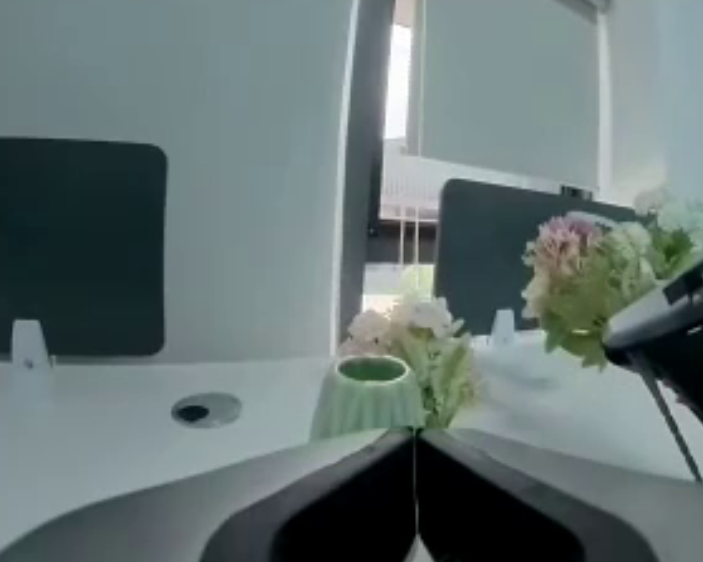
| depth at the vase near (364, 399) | 14.2 centimetres |
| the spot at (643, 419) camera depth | 32.1 centimetres |
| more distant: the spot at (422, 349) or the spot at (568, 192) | The spot at (568, 192) |
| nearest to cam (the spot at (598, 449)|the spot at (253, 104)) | The spot at (598, 449) |
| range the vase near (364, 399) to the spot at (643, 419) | 36.2 centimetres |
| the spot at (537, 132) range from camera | 84.2 centimetres |
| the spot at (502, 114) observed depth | 79.1 centimetres |
